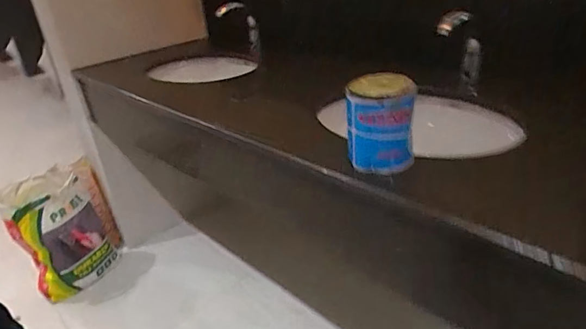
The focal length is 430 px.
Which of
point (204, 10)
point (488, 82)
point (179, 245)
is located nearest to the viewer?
point (488, 82)

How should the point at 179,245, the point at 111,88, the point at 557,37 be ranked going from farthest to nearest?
the point at 179,245 → the point at 111,88 → the point at 557,37

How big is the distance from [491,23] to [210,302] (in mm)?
1373

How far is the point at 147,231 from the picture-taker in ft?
6.671

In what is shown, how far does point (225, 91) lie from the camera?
65.40 inches

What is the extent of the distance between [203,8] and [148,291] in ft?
3.760

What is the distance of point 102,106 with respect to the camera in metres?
1.352

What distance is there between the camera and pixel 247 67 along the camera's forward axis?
1526 mm

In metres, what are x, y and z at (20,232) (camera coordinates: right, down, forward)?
(-0.979, 0.244, 1.530)

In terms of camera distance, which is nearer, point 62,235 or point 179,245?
point 62,235

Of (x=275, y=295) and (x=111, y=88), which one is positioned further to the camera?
(x=275, y=295)

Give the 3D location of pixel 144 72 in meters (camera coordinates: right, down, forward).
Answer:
(-0.469, -0.292, 1.346)

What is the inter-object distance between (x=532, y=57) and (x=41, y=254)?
66.75 inches

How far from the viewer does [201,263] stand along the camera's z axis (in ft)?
6.058

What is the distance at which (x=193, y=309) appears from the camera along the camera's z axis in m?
1.668

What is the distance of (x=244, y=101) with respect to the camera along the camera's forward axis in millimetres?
1590

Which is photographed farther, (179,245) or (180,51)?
(179,245)

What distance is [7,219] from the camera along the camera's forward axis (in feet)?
4.931

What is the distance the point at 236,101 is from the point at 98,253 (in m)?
0.839

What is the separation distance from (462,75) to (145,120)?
0.852m

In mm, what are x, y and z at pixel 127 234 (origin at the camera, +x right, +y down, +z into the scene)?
(-790, 333, 2029)

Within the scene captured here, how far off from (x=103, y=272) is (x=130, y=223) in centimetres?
30.5

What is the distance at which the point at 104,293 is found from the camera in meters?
1.752
